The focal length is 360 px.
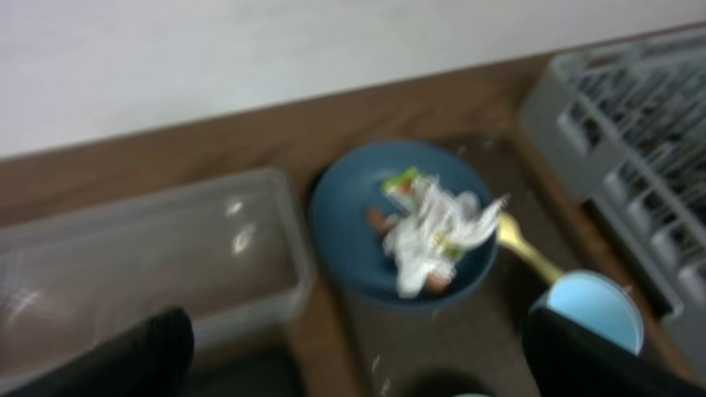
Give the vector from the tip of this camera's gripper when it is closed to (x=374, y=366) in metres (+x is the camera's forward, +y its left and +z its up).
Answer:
(0.255, -0.019, -0.131)

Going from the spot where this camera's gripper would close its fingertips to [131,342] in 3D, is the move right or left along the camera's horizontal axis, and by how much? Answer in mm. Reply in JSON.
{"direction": "left", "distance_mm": 45}

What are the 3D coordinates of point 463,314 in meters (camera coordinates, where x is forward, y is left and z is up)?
(0.380, -0.115, -0.123)

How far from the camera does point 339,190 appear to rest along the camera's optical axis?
42.8 centimetres

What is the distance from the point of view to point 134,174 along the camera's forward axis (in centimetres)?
45.5

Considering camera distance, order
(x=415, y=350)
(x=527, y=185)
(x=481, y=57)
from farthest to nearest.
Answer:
(x=481, y=57), (x=527, y=185), (x=415, y=350)

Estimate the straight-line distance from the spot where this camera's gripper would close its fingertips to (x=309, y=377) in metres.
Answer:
0.29

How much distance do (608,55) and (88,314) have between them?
27.93 inches

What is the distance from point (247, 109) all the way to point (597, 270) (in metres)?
0.50

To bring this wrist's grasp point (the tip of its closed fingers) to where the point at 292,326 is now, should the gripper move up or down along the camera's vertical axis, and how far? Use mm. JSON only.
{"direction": "down", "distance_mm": 97}

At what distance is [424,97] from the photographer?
54.7cm

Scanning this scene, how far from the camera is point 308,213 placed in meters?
0.43

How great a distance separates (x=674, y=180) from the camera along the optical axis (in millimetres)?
471

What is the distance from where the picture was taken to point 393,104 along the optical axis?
1.761 ft

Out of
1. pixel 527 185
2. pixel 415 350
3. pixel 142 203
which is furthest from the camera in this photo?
pixel 527 185

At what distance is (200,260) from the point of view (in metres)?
0.40

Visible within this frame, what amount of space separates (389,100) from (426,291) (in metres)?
0.30

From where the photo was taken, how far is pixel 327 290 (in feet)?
1.27

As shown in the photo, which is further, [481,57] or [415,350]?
[481,57]

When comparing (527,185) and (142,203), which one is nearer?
(142,203)

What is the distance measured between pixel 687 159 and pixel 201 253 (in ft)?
2.07

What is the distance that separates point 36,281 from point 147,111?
0.23 metres

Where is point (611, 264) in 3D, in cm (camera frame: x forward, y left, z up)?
(41.4, -29.9, -7.6)

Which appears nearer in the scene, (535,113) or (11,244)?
(11,244)

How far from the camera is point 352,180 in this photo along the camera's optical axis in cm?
43.8

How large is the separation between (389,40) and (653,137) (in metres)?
0.40

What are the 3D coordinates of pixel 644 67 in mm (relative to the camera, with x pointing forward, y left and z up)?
(533, -434, 198)
